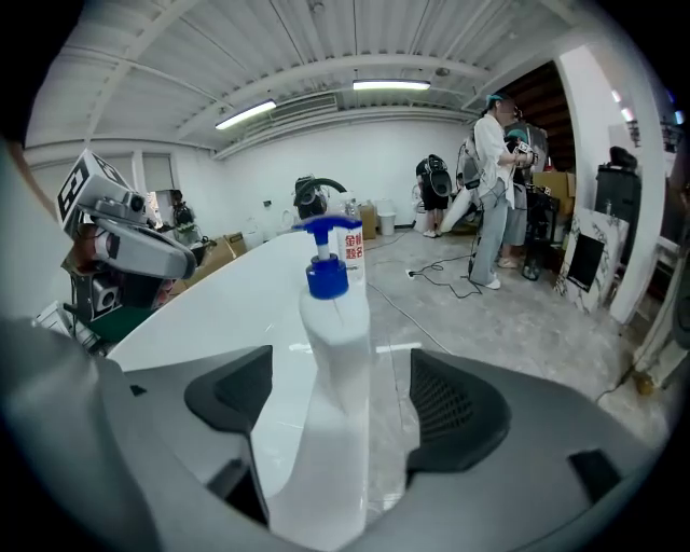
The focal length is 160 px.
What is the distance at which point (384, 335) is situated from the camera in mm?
963

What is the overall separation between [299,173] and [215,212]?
2.333 metres

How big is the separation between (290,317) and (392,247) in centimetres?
191.6

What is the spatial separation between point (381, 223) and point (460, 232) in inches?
63.21

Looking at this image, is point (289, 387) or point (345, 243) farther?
point (289, 387)

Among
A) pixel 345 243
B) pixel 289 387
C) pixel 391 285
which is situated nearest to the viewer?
pixel 345 243

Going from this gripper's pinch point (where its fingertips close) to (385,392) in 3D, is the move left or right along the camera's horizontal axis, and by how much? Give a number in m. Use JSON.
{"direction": "right", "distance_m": 0.202}

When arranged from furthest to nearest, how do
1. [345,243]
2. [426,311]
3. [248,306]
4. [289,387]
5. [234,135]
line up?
[234,135] > [426,311] > [248,306] > [289,387] > [345,243]

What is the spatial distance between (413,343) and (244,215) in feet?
15.735

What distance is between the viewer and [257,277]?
3.316ft

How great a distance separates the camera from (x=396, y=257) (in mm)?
2128

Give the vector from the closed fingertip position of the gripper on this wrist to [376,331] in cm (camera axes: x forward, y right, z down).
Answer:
(89.9, 22.5, 32.7)

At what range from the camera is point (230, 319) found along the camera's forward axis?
769 millimetres

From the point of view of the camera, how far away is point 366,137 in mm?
2956

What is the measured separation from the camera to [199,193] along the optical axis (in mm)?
2847

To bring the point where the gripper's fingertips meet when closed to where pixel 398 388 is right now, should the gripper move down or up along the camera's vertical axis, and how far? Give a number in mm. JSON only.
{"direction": "down", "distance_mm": 486}

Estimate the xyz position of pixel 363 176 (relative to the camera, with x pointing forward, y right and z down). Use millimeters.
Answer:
(3306, 465, -2143)

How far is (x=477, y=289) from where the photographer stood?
3.917 feet

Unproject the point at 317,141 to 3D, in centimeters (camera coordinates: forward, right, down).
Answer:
(308.7, -57.4, -295.9)

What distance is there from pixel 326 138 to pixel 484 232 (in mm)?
3662

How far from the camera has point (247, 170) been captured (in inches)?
135.57

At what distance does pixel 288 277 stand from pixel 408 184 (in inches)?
132.76

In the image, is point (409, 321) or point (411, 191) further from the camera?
point (411, 191)

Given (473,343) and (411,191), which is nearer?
(473,343)

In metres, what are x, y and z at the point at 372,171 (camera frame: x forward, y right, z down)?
(3.246, 0.653, -2.227)

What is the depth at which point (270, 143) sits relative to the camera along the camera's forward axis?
3.152m

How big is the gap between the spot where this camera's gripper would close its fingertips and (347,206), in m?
0.337
